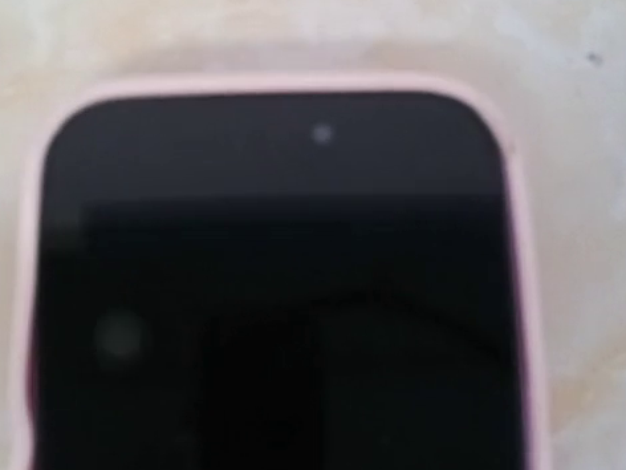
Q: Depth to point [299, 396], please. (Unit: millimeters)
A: 91 mm
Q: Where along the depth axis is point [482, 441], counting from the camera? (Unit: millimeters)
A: 94 mm
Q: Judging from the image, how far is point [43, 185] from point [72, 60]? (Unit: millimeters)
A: 29 mm
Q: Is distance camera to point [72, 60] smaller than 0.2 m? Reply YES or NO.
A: YES
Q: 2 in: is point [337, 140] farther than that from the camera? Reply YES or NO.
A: YES
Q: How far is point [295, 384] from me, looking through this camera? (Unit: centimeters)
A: 9.1 cm
